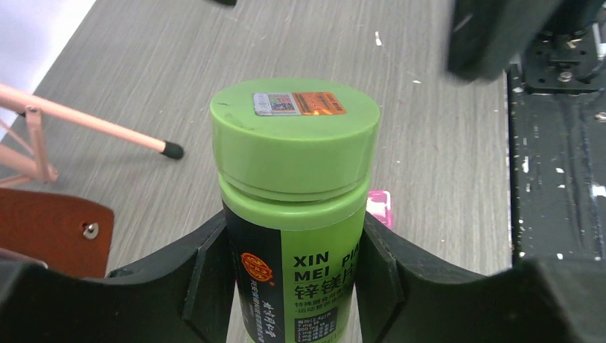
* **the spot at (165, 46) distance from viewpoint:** 517 millimeters.
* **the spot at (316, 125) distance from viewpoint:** 82 millimeters.
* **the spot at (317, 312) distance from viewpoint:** 113 millimeters.
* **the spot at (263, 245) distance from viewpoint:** 95 millimeters.
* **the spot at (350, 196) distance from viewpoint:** 92 millimeters.
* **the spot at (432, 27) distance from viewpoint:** 424 millimeters.
